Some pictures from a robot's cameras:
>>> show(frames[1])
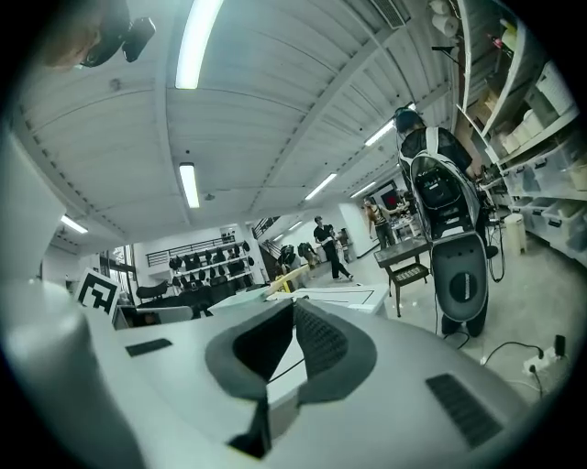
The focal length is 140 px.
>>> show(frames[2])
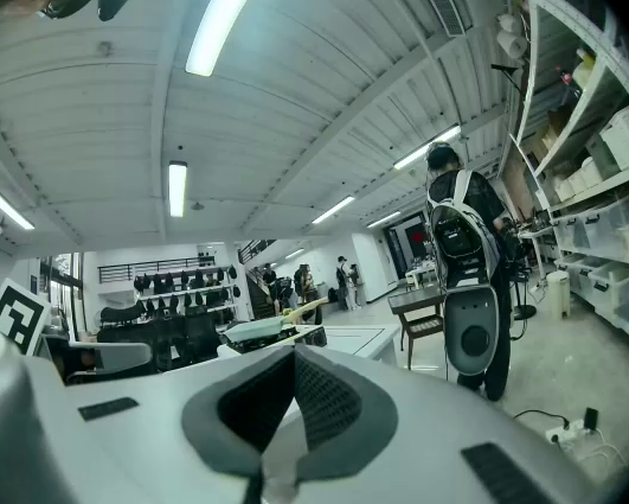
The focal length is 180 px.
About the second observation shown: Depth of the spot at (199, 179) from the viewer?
2.22 m from the camera.

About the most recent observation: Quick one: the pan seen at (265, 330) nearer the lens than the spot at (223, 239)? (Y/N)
Y

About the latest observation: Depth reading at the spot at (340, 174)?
3.29 m from the camera.

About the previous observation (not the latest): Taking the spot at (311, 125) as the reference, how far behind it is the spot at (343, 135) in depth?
Just about 0.60 m.

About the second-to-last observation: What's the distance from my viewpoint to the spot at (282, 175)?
Estimated at 3.13 m.

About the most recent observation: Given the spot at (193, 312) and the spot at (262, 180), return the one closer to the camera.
Going with the spot at (193, 312).

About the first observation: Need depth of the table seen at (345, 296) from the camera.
About 0.48 m.

